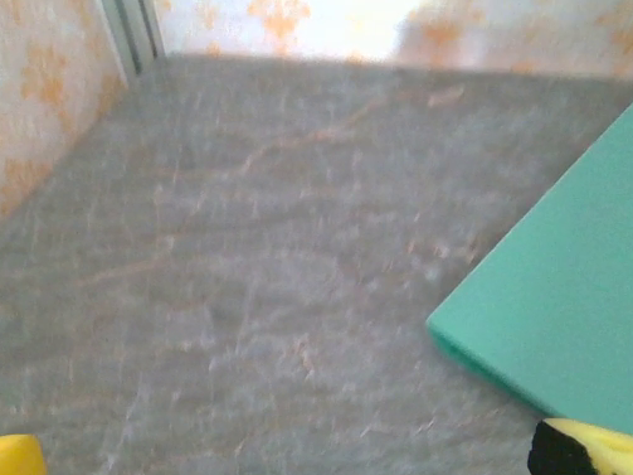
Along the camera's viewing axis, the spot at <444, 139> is 36.0 centimeters out.
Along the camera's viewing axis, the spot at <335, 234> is 29.6 centimeters out.
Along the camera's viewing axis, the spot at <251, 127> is 38.2 centimeters out.
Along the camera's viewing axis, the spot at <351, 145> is 35.9 centimeters out.
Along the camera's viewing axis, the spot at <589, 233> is 27.9 centimeters out.
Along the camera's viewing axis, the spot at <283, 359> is 23.5 centimeters out.
